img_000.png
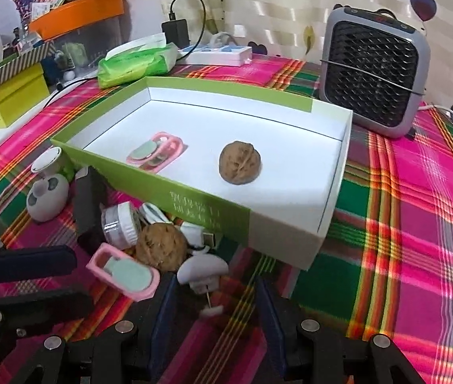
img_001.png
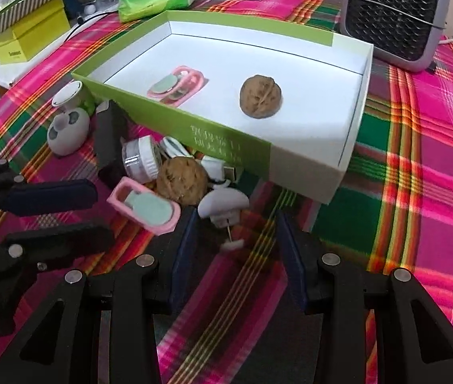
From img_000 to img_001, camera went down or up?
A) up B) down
B
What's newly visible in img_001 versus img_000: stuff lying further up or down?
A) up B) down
B
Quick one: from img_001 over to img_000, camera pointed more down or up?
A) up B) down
A
